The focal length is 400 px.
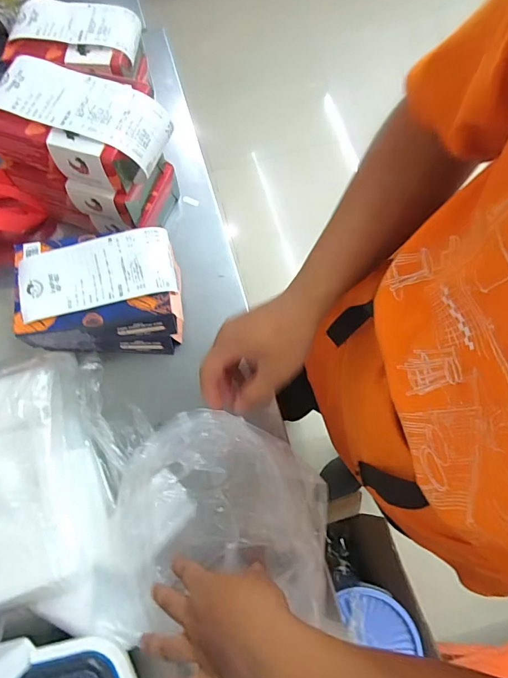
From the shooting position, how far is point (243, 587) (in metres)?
0.376

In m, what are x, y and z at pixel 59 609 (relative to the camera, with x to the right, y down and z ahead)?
(-0.214, 0.295, 0.453)

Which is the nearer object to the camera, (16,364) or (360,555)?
(16,364)

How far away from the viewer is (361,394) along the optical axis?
423 mm

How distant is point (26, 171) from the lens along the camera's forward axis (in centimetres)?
48.1

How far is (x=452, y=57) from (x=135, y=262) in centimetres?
34.5

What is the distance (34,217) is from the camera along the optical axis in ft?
1.882

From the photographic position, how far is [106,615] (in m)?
0.456

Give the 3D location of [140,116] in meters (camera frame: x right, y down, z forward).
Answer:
(-0.128, -0.251, 0.430)

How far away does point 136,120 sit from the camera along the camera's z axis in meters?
0.429

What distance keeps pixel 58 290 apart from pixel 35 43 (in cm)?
38.1

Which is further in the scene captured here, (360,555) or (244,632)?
(360,555)

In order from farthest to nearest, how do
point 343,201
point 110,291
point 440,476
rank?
point 110,291, point 343,201, point 440,476

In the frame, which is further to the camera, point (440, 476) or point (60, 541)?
point (60, 541)

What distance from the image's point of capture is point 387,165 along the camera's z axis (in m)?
0.389

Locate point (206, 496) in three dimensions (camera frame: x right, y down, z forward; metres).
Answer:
(-0.057, 0.185, 0.490)

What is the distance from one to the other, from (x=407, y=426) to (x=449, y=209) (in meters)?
0.171

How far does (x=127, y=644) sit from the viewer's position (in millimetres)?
443

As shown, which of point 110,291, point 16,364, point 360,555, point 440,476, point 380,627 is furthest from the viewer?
point 360,555

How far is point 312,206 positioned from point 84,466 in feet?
5.217

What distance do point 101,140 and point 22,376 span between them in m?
0.299

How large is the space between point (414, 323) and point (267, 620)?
26.6 cm

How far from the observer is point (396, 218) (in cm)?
40.5
